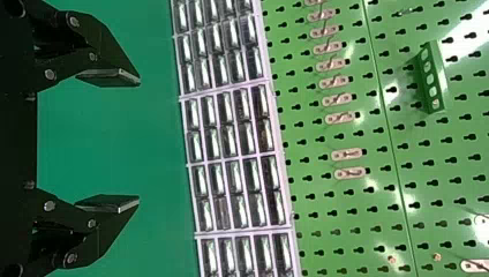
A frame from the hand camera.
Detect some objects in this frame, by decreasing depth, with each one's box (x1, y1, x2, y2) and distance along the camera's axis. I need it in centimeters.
- green pegboard: [263, 0, 489, 276], 63.6 cm
- green terminal block: [417, 40, 447, 114], 57.2 cm
- green pegboard: [38, 0, 198, 277], 37.1 cm

